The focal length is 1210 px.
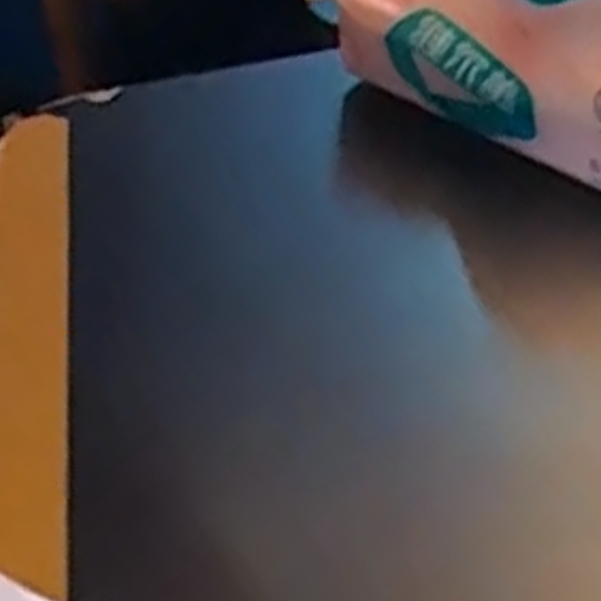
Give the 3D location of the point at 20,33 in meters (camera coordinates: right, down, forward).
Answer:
(-0.223, -0.213, 0.963)

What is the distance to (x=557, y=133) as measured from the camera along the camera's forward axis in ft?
1.196

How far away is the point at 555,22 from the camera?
363mm

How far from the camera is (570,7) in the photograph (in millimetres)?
359

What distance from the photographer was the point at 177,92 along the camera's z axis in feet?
1.420

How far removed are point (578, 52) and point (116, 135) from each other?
0.173m

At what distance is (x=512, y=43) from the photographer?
0.372 m

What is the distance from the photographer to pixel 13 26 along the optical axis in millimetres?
949

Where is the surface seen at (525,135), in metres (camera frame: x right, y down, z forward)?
(0.070, -0.051, 0.371)

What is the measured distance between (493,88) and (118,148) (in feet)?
0.488

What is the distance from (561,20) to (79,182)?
18.7 cm

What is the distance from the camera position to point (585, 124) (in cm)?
35.4

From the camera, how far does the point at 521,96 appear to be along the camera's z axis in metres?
0.363

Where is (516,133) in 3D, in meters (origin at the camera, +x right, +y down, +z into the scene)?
(0.067, -0.052, 0.371)

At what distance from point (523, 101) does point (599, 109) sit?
0.095 feet

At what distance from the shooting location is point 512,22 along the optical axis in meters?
0.371
